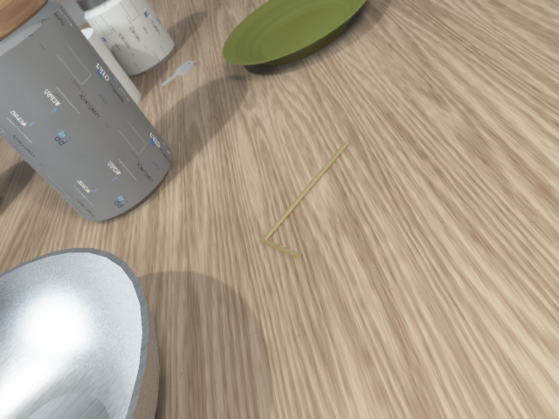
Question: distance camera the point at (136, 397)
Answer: 166 mm

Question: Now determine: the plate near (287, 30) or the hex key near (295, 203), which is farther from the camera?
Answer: the plate

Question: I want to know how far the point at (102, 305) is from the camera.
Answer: 254 mm

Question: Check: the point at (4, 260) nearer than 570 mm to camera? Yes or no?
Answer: yes

